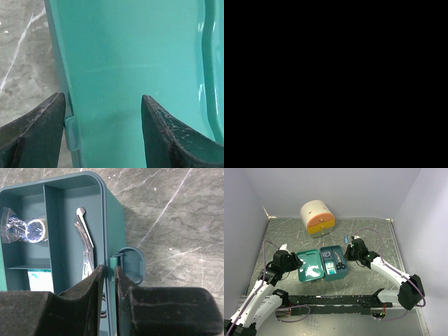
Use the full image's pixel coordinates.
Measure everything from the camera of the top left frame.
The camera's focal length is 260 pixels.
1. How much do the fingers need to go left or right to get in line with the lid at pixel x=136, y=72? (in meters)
Right by 0.011 m
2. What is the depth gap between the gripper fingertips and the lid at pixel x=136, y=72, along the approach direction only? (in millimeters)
19 mm
